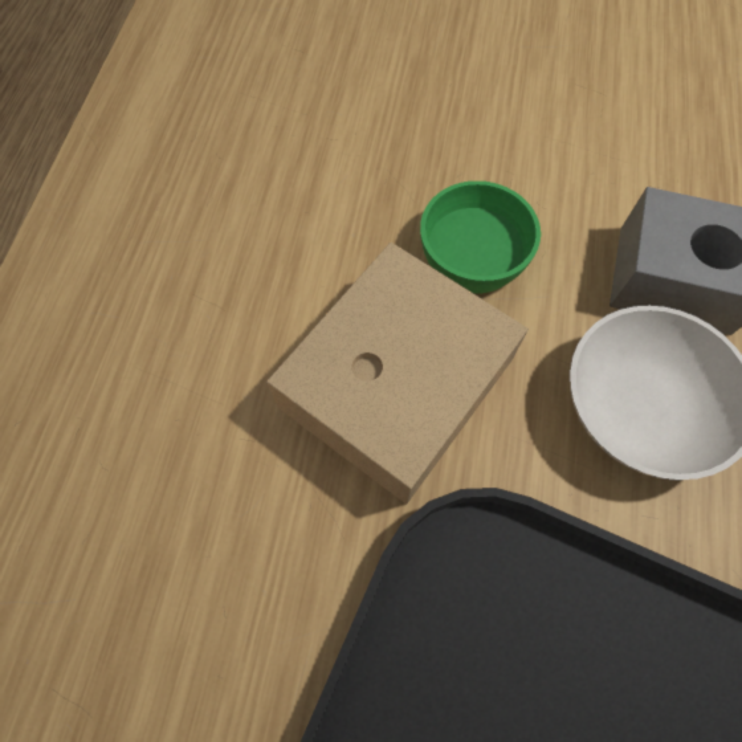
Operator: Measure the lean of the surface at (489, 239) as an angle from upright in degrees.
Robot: Roughly 90 deg.
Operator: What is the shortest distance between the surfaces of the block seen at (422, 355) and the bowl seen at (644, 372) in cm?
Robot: Roughly 2.9 cm.
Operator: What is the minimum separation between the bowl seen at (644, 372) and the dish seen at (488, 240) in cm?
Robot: Roughly 5.5 cm.
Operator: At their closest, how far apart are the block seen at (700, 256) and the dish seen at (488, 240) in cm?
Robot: Roughly 5.4 cm.
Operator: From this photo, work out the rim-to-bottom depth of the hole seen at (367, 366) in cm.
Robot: Roughly 0.6 cm.
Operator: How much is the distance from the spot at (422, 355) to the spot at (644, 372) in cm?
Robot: Roughly 14.3 cm.
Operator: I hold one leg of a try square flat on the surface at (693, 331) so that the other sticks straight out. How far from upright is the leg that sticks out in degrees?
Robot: Roughly 70 deg.
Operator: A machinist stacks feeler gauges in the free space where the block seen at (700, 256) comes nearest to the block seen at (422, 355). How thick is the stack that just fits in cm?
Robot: Roughly 7.5 cm.
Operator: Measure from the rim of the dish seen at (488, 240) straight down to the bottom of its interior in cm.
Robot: Roughly 1.9 cm.
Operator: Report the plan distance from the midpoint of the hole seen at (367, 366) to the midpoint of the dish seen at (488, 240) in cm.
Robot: Roughly 12.4 cm.
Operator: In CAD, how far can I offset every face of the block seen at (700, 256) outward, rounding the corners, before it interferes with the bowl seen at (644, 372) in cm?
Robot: Roughly 1.3 cm.
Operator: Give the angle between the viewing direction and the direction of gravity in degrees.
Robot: Roughly 23 deg.
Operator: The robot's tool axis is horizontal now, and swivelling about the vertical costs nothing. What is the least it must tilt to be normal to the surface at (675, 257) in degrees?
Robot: Roughly 90 deg.
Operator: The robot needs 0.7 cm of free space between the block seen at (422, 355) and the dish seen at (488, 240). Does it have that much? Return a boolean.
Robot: True
